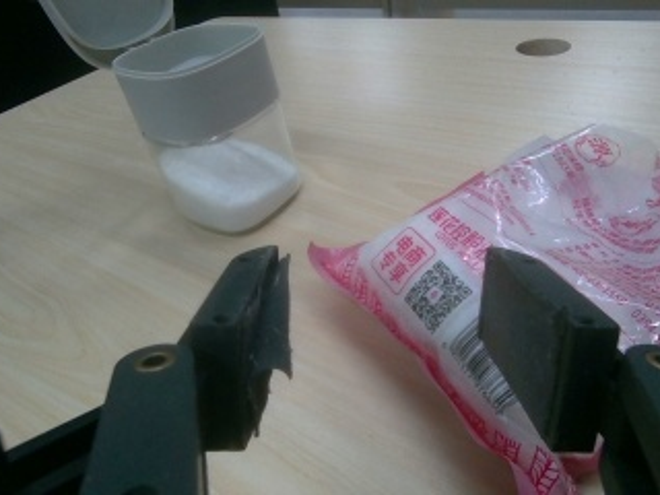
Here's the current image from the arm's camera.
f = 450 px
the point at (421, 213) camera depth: 8 in
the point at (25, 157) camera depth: 17 in
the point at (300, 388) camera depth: 8 in
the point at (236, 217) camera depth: 11 in
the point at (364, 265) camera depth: 8 in
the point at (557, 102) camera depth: 13 in
